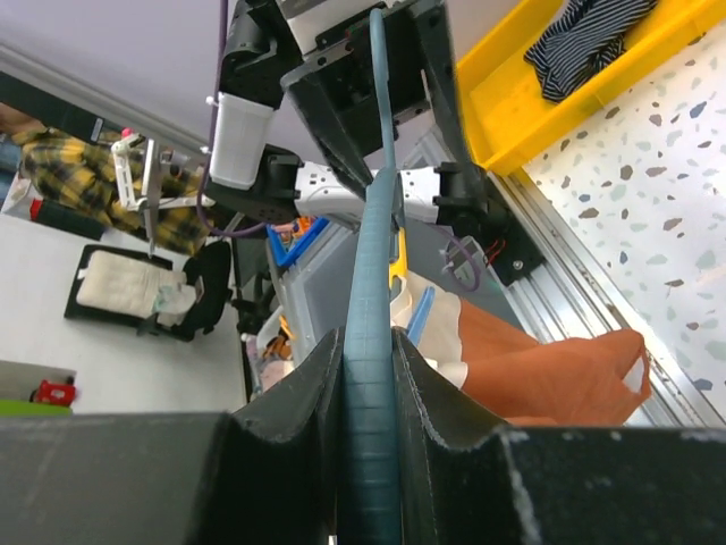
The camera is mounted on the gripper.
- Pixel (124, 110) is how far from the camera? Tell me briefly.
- 67.5 cm, roughly.
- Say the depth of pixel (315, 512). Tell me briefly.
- Around 6.6 cm.
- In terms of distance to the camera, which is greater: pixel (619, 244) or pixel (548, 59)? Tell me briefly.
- Pixel (548, 59), by depth.
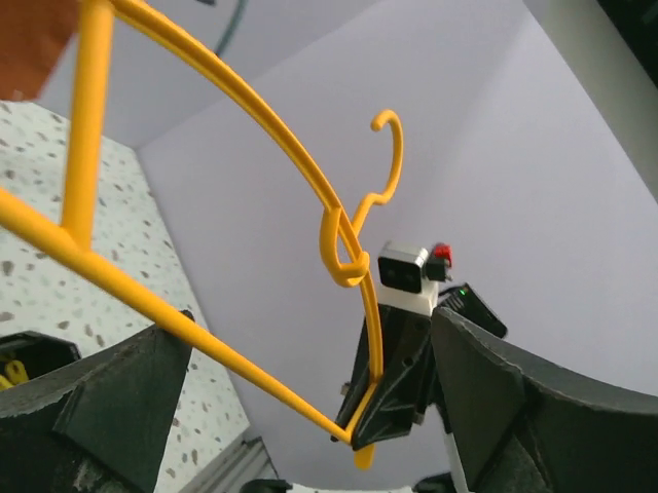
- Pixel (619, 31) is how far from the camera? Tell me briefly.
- 193.2 cm, roughly.
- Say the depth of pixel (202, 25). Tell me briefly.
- Around 72.3 cm.
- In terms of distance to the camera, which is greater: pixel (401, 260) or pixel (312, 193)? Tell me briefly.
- Pixel (312, 193), by depth.
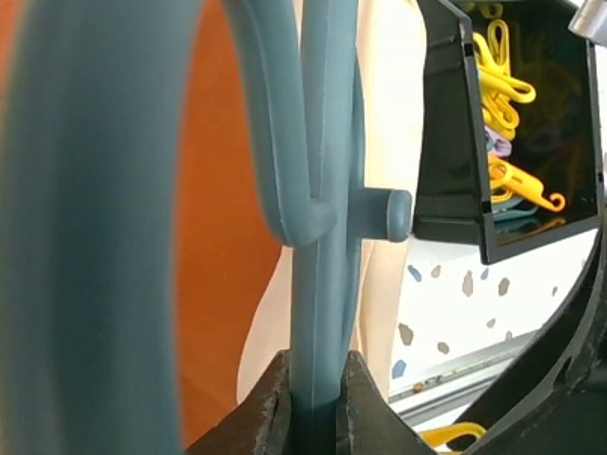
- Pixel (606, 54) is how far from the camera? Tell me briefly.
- 50.6 cm, roughly.
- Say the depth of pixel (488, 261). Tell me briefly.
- Around 33.9 cm.
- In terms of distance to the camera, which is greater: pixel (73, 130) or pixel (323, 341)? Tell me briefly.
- Pixel (323, 341), by depth.
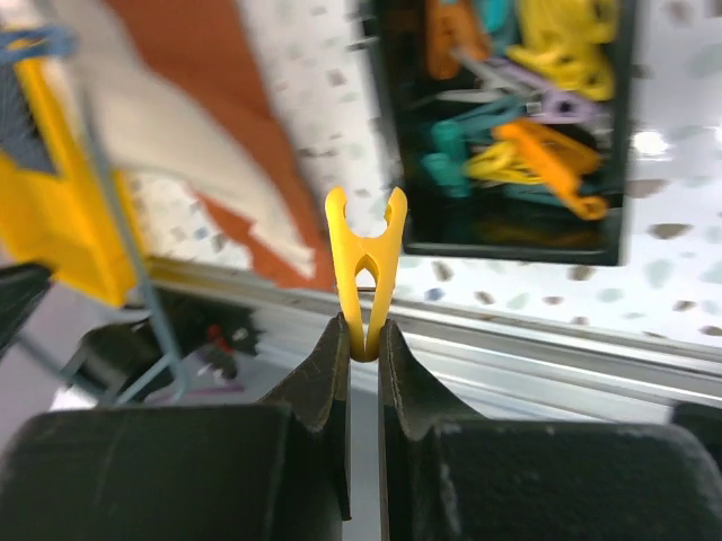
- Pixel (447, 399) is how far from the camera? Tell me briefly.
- 8.1 cm, roughly.
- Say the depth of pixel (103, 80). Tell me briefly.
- Around 23.5 cm.
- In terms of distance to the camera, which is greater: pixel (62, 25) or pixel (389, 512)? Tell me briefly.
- Pixel (62, 25), by depth.
